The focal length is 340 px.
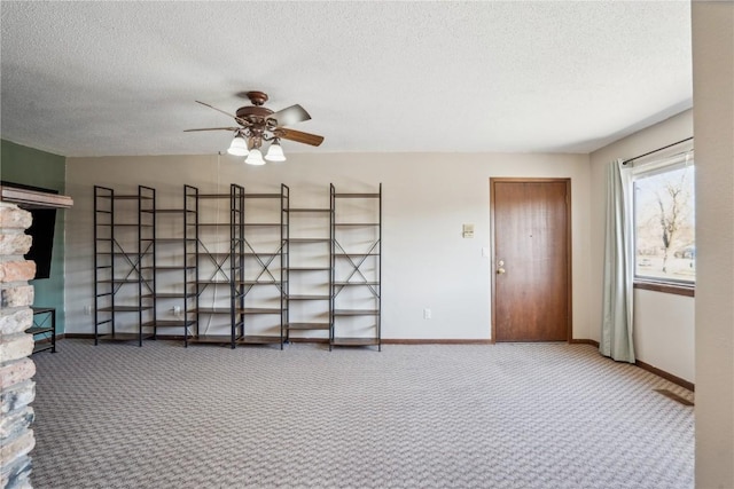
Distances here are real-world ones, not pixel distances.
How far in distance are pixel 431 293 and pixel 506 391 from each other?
1.61m

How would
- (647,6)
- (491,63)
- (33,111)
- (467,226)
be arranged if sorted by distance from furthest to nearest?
(467,226) > (33,111) > (491,63) > (647,6)

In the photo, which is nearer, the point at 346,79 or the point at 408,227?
the point at 346,79

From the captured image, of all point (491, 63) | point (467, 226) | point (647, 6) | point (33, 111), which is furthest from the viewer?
point (467, 226)

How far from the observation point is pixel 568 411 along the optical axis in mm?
2602

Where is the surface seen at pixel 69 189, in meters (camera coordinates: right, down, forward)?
(-4.02, -0.74, 4.63)

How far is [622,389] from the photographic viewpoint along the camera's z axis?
300cm

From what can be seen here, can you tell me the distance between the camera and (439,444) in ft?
7.11

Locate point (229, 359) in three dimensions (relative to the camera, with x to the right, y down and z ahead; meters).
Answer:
(-1.52, 1.27, 3.80)

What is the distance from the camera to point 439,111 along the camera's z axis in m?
3.06

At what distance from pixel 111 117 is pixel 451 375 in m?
4.04

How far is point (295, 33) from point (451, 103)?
146cm

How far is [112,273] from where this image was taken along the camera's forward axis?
170 inches

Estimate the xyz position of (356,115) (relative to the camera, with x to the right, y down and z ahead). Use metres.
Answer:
(-0.10, -1.19, 3.15)

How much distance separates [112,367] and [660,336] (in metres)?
5.48

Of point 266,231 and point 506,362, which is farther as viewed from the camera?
point 266,231

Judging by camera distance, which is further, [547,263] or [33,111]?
[547,263]

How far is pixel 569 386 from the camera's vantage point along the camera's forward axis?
307 cm

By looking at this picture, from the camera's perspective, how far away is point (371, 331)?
4.41m

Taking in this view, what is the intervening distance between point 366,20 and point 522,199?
3336 millimetres

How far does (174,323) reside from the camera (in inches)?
170

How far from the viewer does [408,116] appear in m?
3.18

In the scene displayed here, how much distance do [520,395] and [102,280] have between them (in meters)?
5.12
